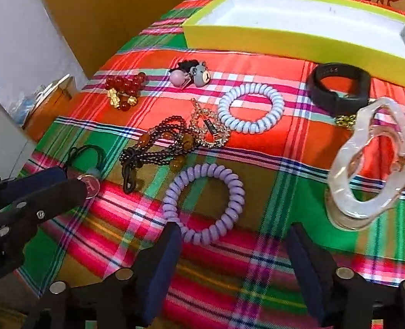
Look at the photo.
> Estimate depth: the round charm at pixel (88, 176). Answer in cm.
16.6 centimeters.
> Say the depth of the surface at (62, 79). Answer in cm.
75.7 centimeters.
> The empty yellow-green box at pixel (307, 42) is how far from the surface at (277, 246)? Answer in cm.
18.7 centimeters.
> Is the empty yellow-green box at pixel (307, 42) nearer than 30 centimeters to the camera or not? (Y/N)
Y.
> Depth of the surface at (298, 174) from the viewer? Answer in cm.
14.2 centimeters.
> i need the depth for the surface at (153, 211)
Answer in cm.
15.4 centimeters.
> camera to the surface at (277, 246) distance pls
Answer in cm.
12.1 centimeters.
